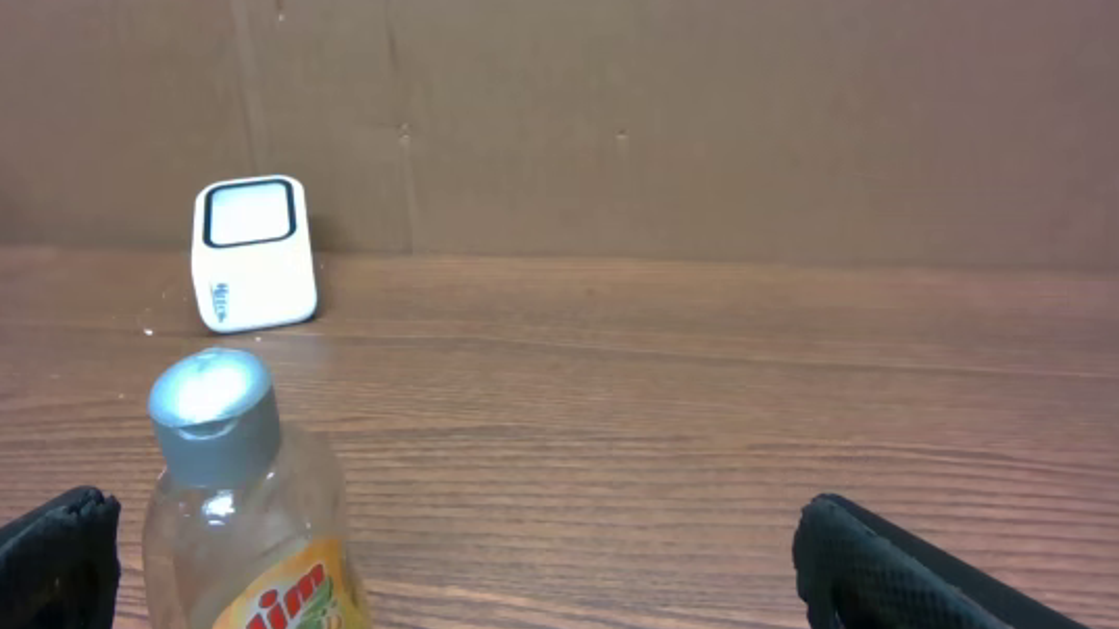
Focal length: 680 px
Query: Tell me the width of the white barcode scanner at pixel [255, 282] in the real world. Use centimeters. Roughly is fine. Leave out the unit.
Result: 9
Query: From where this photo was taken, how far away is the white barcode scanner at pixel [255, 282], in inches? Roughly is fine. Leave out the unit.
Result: 20
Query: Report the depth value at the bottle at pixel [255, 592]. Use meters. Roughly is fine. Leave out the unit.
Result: 0.18
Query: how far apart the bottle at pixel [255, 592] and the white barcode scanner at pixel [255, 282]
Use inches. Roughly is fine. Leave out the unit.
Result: 14
